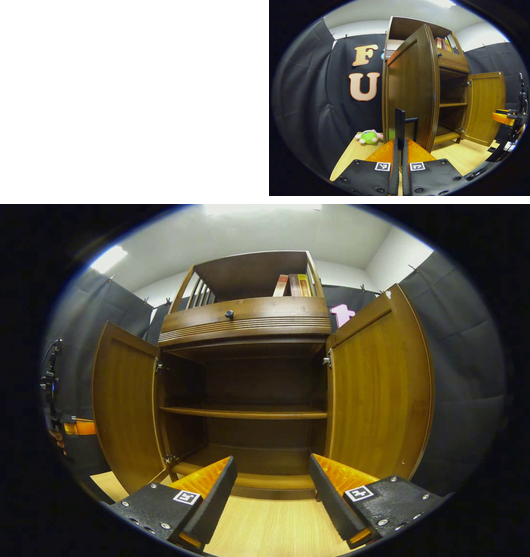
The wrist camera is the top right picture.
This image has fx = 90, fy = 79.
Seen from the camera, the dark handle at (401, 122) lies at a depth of 122 mm.
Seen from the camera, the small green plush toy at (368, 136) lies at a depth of 567 mm.
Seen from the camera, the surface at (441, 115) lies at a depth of 808 mm.
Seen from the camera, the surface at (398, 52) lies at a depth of 248 mm.
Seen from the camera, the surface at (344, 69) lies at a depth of 774 mm.
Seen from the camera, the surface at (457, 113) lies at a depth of 591 mm.
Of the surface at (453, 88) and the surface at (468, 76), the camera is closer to the surface at (468, 76).
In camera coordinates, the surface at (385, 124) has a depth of 408 mm.
